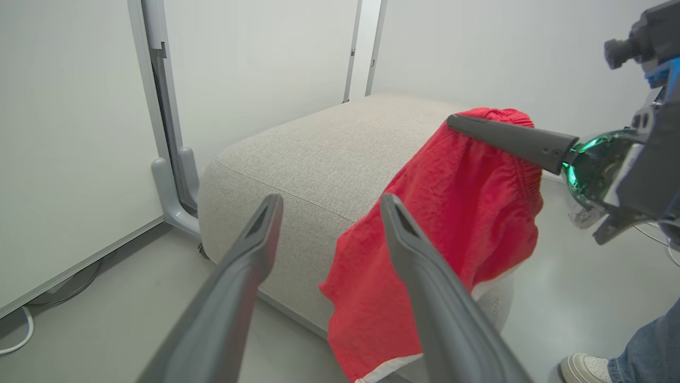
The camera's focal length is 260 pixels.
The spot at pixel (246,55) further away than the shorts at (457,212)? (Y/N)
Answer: Y
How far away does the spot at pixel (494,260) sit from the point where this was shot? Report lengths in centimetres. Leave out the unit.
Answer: 18.8
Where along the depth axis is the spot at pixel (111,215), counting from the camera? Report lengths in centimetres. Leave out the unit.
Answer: 57.2
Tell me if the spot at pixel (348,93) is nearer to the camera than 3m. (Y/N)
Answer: Y
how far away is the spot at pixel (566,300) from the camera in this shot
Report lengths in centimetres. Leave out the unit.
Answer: 70.3
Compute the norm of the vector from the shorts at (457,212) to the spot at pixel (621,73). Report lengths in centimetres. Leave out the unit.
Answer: 134.8
